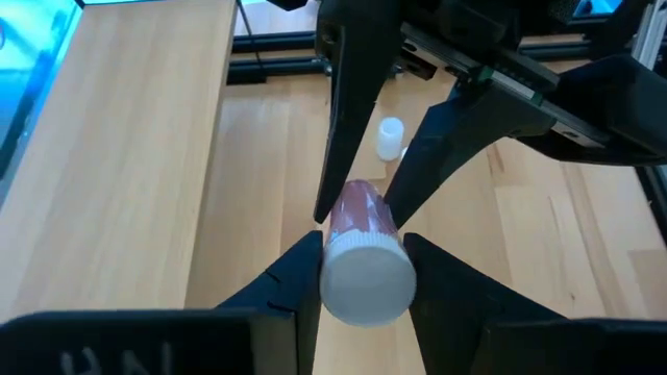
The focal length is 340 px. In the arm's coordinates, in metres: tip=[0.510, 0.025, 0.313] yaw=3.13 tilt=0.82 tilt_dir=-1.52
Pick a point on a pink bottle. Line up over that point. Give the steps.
Pink bottle: pixel (367, 277)
Going straight down, the gripper lands at: (367, 249)
Gap right in the picture: about -0.001 m
Gap up in the picture: about -0.012 m
Picture right, in the arm's axes = (cos(yaw), sin(yaw)) = (cos(3.13), sin(3.13)) = (-1.000, 0.012)
Picture up, in the arm's axes = (-sin(yaw), cos(yaw)) = (-0.012, -1.000)
Move = gap right * picture right + gap up * picture up = -0.001 * (-1.000, 0.012) + (-0.012) * (-0.012, -1.000) = (0.001, 0.012) m
Goal = tip + move = (0.510, 0.025) + (0.001, 0.012) = (0.511, 0.037) m
Distance to move = sqrt(0.001^2 + 0.012^2) = 0.012 m
Lined up already (within 0.02 m)? 0.012 < 0.02, so yes
